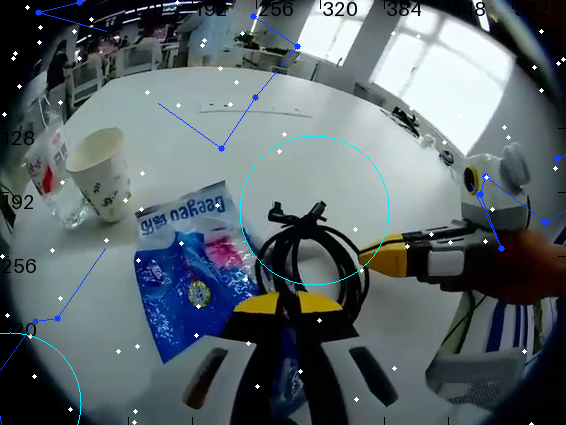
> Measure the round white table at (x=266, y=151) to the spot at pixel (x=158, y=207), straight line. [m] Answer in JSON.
{"answer_m": 0.189}
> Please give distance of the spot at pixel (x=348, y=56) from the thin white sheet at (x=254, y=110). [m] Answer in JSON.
{"answer_m": 3.159}
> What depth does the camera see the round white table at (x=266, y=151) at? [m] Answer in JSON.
{"answer_m": 0.285}
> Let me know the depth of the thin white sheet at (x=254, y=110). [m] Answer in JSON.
{"answer_m": 0.380}
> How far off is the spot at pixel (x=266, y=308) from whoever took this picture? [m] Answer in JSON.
{"answer_m": 0.090}
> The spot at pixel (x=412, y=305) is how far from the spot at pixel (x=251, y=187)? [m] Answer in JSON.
{"answer_m": 0.266}
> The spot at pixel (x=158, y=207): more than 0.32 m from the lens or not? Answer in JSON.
{"answer": false}
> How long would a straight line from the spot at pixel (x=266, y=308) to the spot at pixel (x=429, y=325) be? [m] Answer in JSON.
{"answer_m": 0.252}
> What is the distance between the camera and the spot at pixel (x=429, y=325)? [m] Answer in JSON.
{"answer_m": 0.169}
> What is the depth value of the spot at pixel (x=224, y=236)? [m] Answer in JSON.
{"answer_m": 0.156}
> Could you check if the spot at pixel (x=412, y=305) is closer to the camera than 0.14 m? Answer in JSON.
{"answer": false}
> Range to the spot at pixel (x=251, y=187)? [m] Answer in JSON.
{"answer_m": 0.226}
